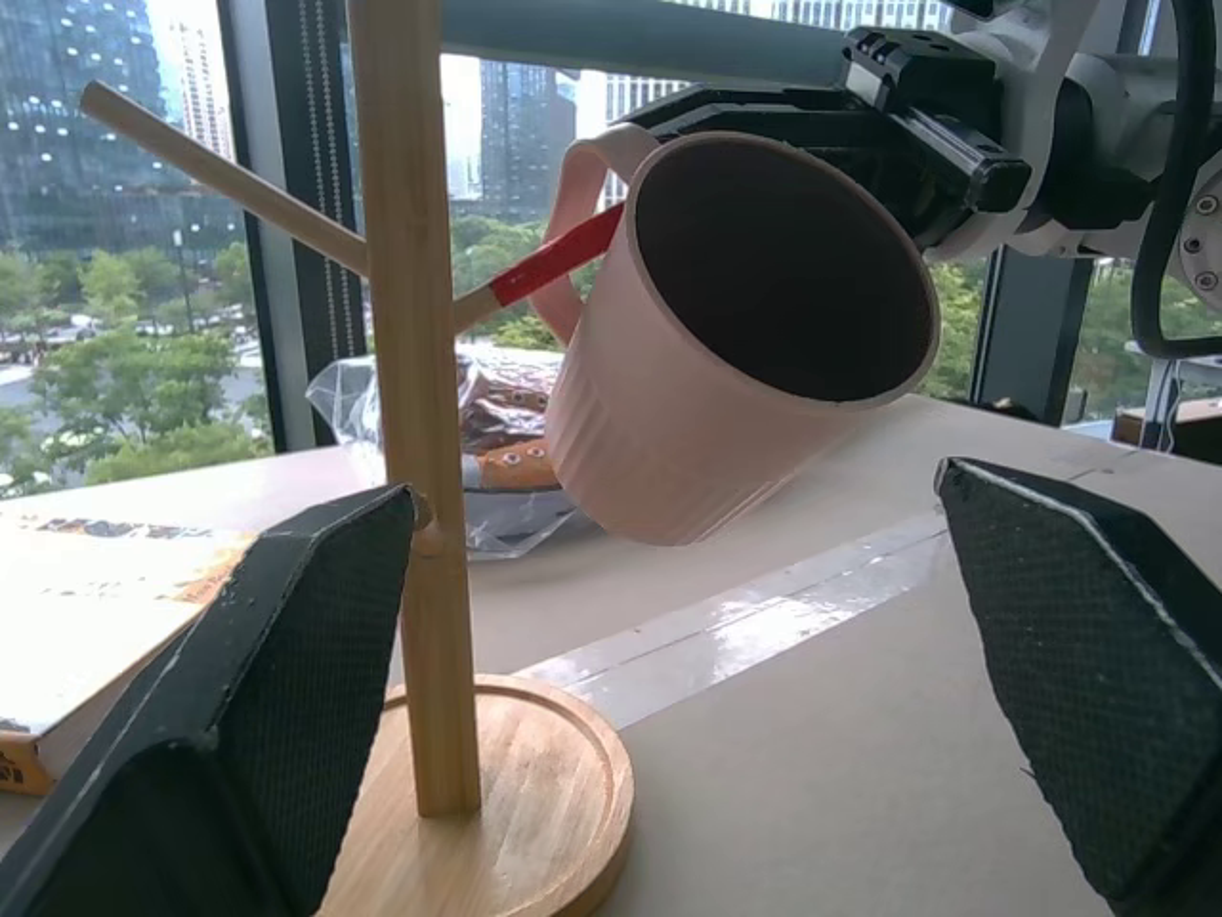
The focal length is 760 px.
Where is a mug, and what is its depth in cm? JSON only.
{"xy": [728, 386], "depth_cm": 14.2}
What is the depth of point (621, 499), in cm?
18.9
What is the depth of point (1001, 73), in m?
0.192
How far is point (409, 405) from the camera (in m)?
0.198
